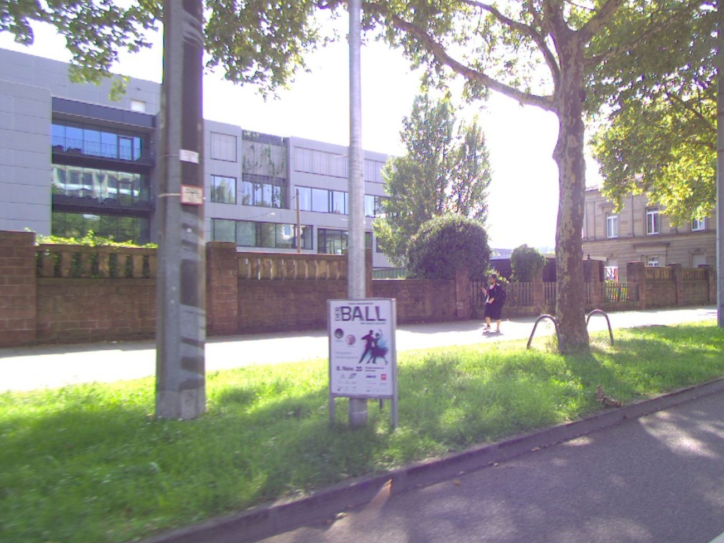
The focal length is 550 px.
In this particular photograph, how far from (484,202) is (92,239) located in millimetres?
25636

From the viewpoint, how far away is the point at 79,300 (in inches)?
545

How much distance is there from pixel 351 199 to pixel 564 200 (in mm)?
7023

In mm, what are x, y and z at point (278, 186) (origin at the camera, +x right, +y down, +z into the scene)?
(-7941, -7997, 55045)

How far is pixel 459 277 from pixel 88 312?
40.9 feet

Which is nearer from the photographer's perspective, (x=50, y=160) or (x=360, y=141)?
(x=360, y=141)

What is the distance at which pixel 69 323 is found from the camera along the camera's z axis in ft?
45.0

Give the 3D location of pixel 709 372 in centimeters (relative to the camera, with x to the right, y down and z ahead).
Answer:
(484, 136, 727)

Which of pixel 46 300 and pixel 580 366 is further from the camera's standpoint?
pixel 46 300

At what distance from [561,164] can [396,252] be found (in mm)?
26627

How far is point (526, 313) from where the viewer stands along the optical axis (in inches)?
912

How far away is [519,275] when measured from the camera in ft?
79.0

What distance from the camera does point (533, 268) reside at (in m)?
23.6

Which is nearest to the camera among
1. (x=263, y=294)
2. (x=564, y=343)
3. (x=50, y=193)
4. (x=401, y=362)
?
(x=401, y=362)

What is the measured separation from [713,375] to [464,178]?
98.2 ft

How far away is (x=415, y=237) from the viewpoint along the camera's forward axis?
22043 millimetres

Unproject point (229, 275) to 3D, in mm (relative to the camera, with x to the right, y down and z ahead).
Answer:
(-3656, 113, 15847)

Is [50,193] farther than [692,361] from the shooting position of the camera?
Yes

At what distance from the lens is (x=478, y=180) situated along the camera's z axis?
35.8m

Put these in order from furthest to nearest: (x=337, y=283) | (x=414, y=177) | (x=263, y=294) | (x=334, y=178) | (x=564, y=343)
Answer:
(x=334, y=178) > (x=414, y=177) > (x=337, y=283) > (x=263, y=294) > (x=564, y=343)

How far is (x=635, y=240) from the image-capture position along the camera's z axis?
44016 mm

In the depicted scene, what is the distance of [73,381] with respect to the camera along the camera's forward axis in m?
8.24

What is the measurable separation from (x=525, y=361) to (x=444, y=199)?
28.0 m
